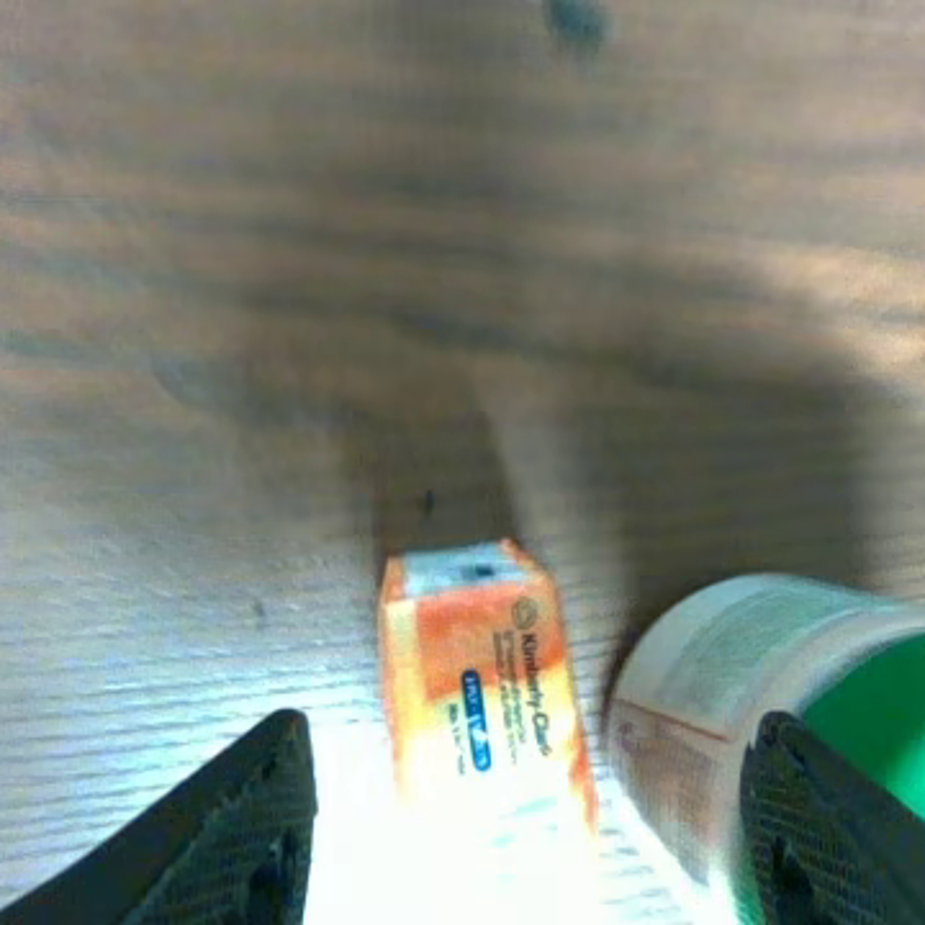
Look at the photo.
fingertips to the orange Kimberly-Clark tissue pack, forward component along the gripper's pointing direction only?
17 millimeters.
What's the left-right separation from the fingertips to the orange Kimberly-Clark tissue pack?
Left: 4 millimeters.
